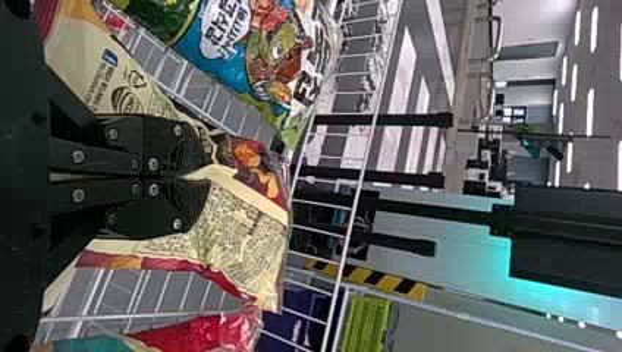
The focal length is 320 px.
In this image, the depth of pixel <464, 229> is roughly 183.1 centimeters.
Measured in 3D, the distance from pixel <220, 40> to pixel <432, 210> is 109.5 centimeters.
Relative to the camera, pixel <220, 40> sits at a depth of 22.4 centimeters.
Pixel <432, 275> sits 183.1 centimeters from the camera.
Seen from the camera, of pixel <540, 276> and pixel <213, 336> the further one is pixel <540, 276>.
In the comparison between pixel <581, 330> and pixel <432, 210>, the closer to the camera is pixel <432, 210>.
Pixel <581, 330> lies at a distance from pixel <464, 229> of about 66.8 centimeters.
